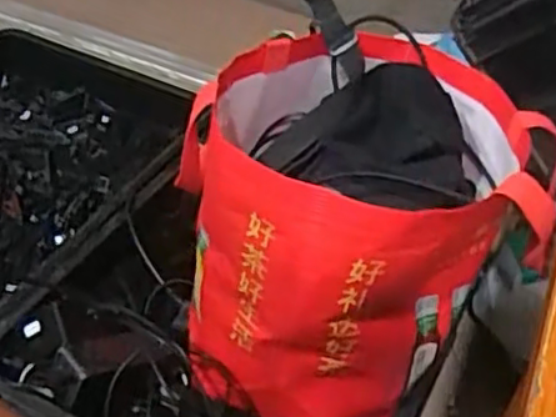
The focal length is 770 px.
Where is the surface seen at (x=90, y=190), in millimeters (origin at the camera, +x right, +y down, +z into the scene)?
(-250, -24, 1033)

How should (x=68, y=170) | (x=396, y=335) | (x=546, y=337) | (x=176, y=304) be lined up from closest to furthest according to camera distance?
1. (x=546, y=337)
2. (x=396, y=335)
3. (x=176, y=304)
4. (x=68, y=170)

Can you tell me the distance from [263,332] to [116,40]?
1.269 m

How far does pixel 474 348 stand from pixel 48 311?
2.268ft

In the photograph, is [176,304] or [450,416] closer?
[176,304]

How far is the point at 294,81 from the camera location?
784mm

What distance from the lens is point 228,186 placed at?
63.7 centimetres

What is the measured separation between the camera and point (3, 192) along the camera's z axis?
102.3cm

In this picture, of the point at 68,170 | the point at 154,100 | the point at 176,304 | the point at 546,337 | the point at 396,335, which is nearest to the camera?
the point at 546,337

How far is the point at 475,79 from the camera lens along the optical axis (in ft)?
2.474

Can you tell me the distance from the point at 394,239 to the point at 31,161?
2.128 ft

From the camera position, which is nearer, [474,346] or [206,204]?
[206,204]

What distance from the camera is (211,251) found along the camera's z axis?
0.712 meters

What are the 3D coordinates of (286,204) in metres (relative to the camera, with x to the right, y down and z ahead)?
(0.007, -0.003, 0.592)

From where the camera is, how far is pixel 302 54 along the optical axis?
0.759 meters

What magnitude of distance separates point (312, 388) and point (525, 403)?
311mm

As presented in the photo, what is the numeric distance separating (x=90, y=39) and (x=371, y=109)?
121.4cm

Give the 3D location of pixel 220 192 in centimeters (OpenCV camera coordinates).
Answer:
(-4.9, -1.3, 65.4)

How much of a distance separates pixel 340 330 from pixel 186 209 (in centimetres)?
40.5

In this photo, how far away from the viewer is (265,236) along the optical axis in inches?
24.56

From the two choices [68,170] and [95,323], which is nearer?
[95,323]

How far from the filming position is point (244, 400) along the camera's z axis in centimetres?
77.5

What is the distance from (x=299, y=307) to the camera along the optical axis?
0.648 metres
